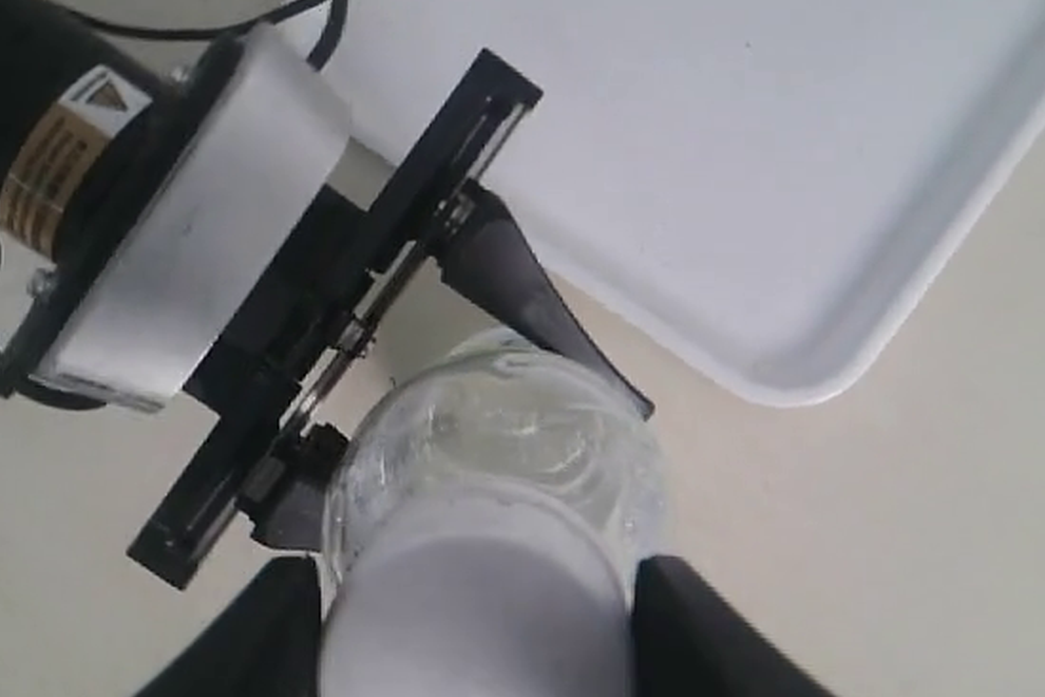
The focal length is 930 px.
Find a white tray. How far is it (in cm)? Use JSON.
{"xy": [768, 137], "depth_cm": 33.6}
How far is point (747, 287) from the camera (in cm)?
33.3
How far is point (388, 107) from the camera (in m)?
0.372
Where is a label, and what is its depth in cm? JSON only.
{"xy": [101, 101], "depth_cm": 22.1}
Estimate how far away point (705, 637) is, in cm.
9.2
